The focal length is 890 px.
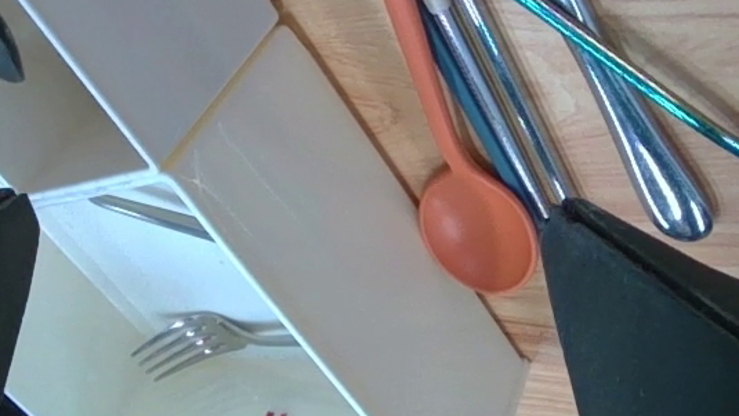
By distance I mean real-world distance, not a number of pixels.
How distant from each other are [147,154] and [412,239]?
0.109 meters

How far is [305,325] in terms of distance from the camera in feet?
0.852

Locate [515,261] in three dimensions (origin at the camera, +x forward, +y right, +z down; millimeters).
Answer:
(287, 45, 16)

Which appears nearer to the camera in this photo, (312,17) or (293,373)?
(312,17)

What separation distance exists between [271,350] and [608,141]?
0.657 ft

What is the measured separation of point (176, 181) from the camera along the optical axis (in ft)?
0.749

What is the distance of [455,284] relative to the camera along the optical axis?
1.043 ft

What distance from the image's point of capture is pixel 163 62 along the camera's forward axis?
0.228 metres

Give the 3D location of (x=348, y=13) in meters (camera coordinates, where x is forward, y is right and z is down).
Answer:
(0.259, -0.006, -0.058)

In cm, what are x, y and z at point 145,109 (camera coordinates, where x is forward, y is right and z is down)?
(22.3, -5.8, -2.5)

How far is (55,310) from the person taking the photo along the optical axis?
43.3 centimetres

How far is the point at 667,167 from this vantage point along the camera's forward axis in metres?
0.248

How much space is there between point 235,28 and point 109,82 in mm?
49

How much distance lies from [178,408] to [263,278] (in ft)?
0.634

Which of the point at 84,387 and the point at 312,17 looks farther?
the point at 84,387

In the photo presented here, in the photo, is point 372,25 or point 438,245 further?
point 438,245

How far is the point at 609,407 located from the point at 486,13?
139 mm

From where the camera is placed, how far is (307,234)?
0.265m

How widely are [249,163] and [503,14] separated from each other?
8.1 centimetres

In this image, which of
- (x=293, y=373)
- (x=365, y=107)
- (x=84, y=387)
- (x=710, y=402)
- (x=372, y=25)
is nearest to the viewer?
(x=710, y=402)

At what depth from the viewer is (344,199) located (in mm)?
279

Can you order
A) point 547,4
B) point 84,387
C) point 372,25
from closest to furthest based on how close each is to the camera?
point 547,4
point 372,25
point 84,387

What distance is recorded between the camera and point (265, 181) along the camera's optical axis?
0.832ft
